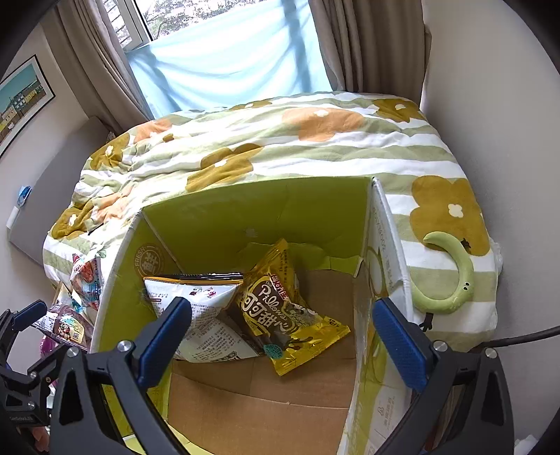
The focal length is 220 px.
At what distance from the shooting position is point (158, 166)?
88.3 centimetres

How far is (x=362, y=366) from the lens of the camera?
188 mm

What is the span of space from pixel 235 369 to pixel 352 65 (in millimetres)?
1377

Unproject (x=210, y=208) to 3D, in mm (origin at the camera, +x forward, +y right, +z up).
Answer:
(220, -75, 32)

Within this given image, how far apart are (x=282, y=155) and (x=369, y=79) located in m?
0.859

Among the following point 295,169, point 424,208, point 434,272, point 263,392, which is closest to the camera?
point 263,392

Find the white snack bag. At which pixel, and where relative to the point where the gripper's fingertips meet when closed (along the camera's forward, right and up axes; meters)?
(207, 308), offset (0.054, -0.069, -0.029)

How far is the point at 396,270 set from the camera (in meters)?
0.127

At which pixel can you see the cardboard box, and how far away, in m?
(224, 224), 0.234 m

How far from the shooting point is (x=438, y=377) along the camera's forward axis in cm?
4.6

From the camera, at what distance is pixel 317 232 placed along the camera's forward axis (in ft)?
0.754

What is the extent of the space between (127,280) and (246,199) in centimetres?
16.2

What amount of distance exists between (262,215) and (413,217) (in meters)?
0.467

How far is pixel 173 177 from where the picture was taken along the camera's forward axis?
2.655ft

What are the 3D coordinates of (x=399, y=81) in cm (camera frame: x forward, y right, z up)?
(87.5, 71.8, 94.2)

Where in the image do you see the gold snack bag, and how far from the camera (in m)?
(280, 315), 0.200 m

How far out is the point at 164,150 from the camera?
2.929 feet

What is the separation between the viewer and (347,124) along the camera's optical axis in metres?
0.734

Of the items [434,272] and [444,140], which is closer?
[434,272]
